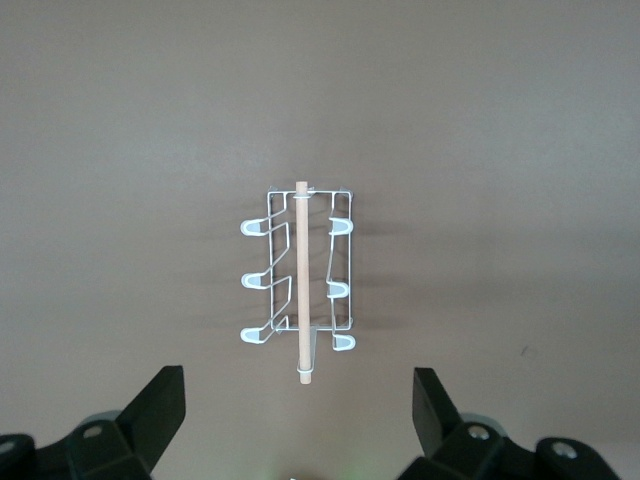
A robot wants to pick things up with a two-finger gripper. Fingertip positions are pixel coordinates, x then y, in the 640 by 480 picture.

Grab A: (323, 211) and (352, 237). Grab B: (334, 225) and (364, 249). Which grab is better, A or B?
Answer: A

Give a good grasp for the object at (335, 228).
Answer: [[340, 207], [341, 239]]

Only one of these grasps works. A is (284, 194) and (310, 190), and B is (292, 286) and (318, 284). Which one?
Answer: B

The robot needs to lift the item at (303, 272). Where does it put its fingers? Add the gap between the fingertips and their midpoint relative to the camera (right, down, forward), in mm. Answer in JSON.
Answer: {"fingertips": [[291, 282], [318, 281]], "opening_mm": 34, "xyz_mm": [-23, 48, 492]}

